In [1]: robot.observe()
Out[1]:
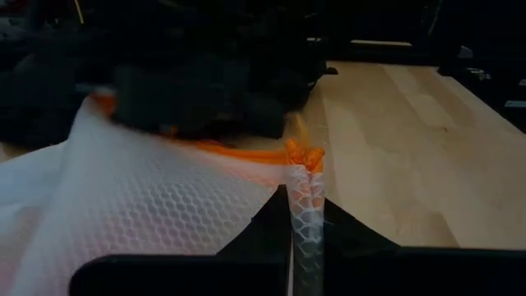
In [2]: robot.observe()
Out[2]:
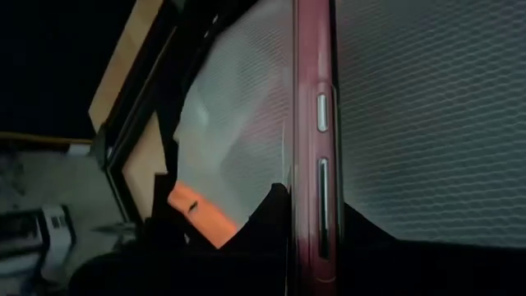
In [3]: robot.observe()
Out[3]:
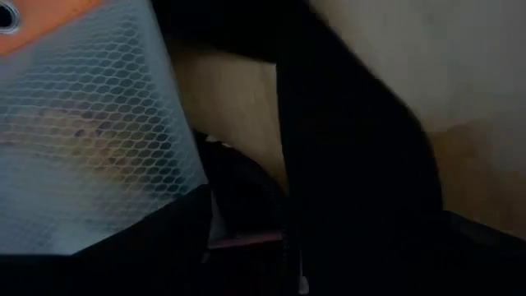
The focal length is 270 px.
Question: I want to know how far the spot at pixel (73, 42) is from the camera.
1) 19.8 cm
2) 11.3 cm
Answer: 2)

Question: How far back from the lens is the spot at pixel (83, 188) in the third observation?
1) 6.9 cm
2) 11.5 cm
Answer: 2)

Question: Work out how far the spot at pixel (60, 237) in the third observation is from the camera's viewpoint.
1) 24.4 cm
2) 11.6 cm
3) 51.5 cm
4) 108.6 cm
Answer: 2)

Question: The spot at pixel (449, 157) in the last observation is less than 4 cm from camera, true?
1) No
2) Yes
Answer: 1)

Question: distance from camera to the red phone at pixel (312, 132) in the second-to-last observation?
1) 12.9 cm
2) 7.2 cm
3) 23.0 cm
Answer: 2)

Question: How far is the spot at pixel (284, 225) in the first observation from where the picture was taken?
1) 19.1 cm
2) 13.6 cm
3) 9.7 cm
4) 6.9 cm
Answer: 4)

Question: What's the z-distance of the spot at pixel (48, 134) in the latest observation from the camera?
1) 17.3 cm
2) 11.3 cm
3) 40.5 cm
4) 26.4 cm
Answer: 2)

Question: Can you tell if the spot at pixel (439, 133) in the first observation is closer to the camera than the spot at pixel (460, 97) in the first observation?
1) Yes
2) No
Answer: 1)

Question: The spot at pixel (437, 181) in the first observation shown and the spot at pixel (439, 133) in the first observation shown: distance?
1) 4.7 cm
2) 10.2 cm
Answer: 2)

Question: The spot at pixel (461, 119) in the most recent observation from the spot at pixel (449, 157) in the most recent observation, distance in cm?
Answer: 1.5 cm

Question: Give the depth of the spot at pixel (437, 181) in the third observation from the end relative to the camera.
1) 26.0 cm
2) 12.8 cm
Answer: 1)

